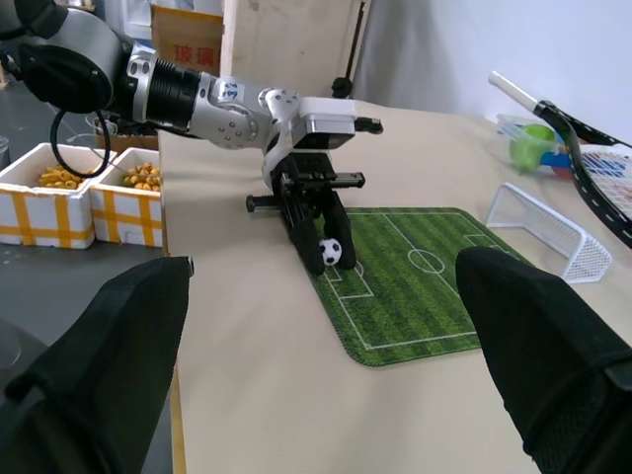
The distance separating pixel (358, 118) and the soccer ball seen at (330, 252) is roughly 5 in.
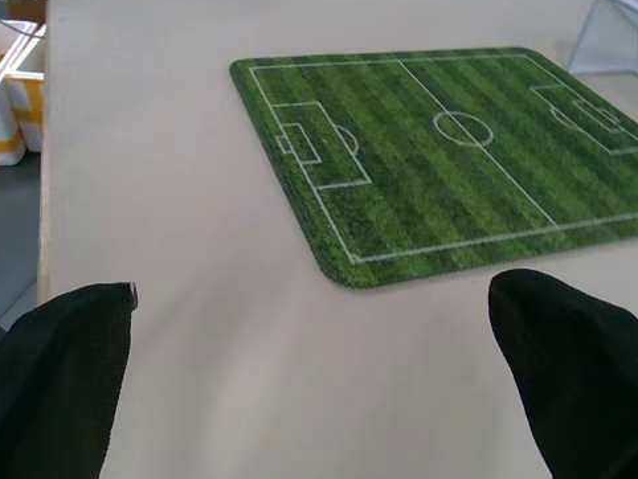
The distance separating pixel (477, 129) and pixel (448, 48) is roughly 4 in.
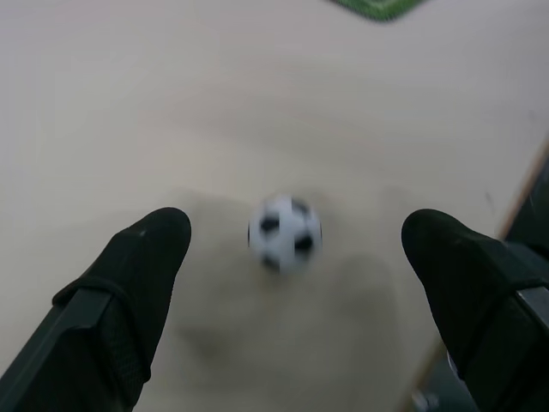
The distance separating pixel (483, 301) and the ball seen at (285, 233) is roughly 2 in.
